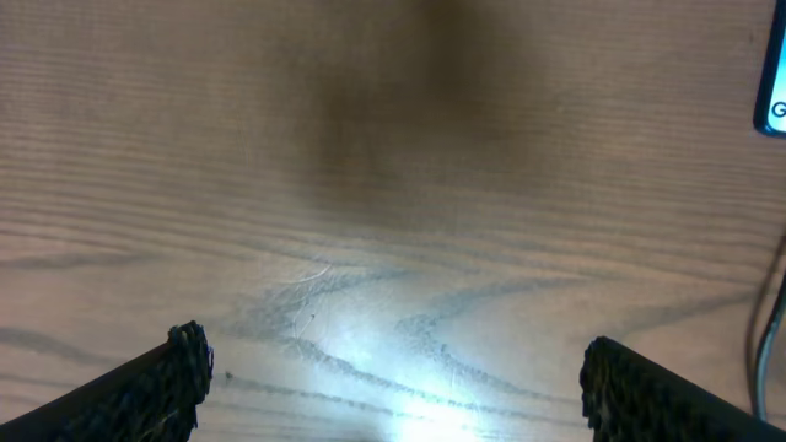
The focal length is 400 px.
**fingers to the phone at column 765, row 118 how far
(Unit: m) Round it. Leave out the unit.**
0.26

